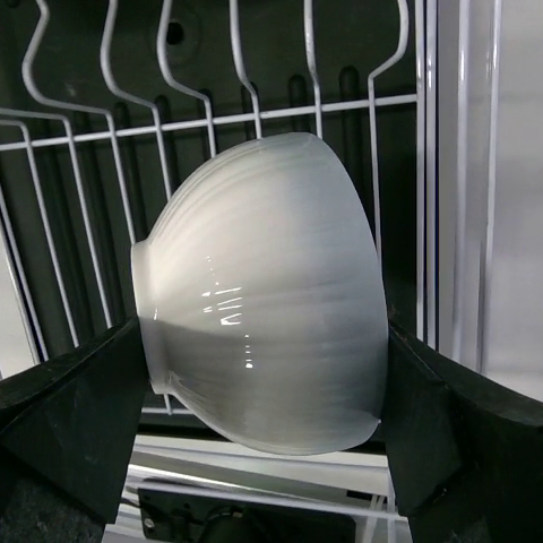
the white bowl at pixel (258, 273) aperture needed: 0.071 m
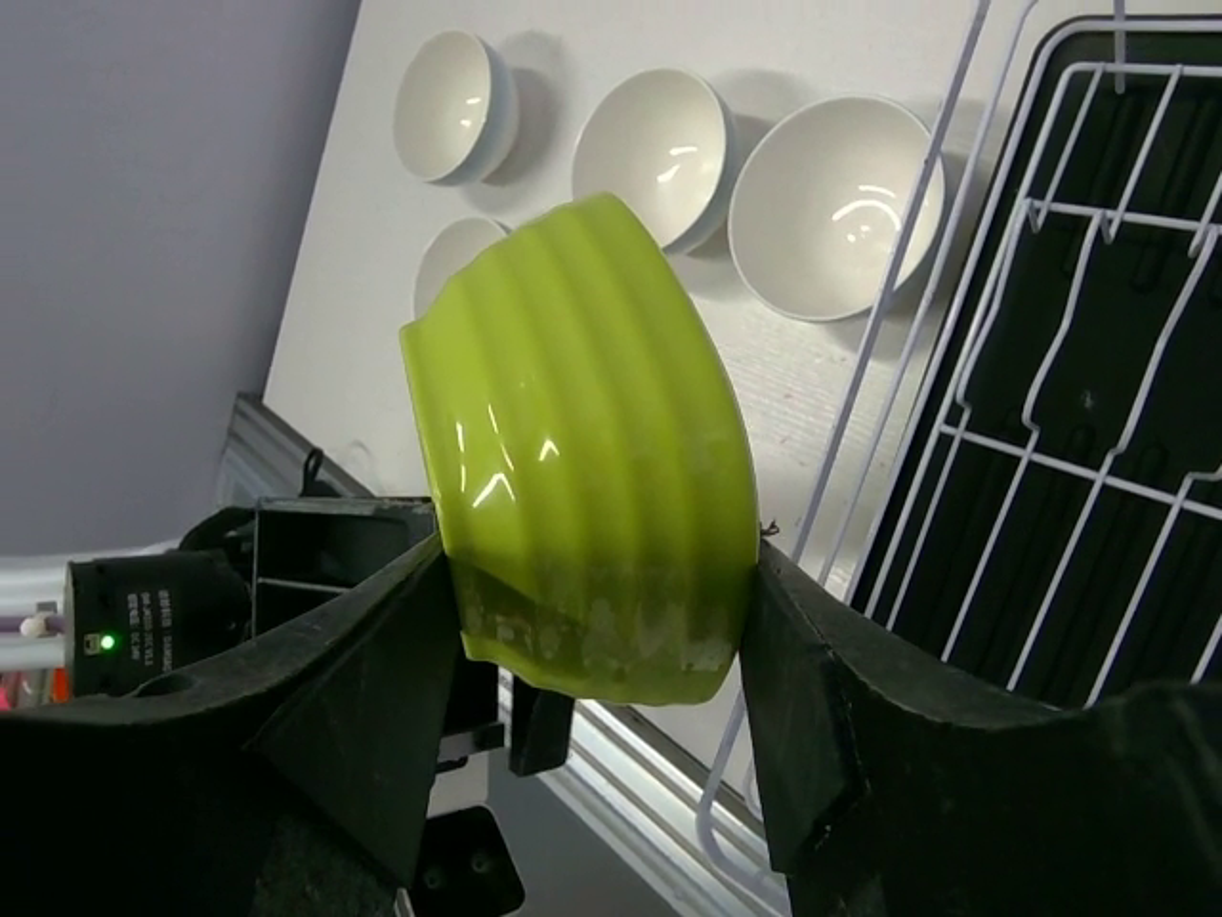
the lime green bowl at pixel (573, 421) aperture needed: 0.054 m
